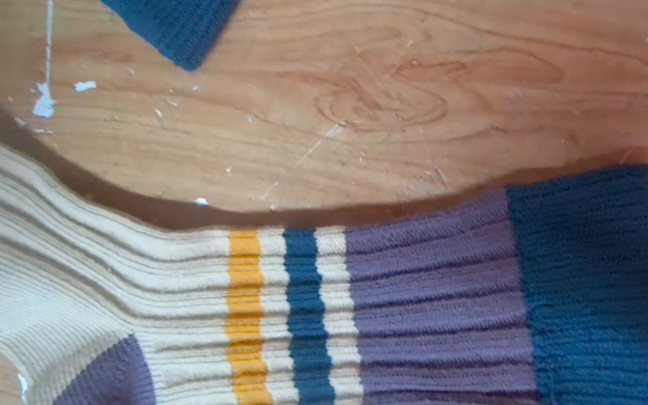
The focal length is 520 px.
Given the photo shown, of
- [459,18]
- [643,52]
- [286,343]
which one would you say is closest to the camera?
[643,52]

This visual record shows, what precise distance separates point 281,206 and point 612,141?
0.11 m

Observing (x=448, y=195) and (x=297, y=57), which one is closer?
(x=448, y=195)

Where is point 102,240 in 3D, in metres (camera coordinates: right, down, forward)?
(-0.082, 0.012, 0.214)

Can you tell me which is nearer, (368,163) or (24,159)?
(368,163)

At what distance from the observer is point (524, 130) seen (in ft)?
0.52

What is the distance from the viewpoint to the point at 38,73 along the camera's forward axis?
0.768 feet

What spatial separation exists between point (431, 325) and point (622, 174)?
73 millimetres

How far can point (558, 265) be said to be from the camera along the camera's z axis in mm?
149

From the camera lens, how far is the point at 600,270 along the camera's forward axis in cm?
14.4

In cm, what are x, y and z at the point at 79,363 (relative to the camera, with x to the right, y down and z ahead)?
(-9.0, 5.6, 21.9)

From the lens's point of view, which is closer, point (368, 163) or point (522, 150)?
point (522, 150)

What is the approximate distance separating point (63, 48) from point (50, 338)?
0.358 feet

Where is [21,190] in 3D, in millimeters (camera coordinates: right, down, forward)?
(-118, -5, 228)

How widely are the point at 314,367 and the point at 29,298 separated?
0.388ft

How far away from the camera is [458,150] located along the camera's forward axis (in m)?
0.17

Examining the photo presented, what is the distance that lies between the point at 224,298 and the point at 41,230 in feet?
0.28

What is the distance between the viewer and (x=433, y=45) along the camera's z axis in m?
0.17

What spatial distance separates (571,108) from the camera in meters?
0.15

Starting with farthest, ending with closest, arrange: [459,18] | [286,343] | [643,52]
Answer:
[286,343], [459,18], [643,52]

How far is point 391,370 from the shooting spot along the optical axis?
0.559 feet

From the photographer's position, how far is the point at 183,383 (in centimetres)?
20.4

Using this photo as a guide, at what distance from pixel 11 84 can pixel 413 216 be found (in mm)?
183
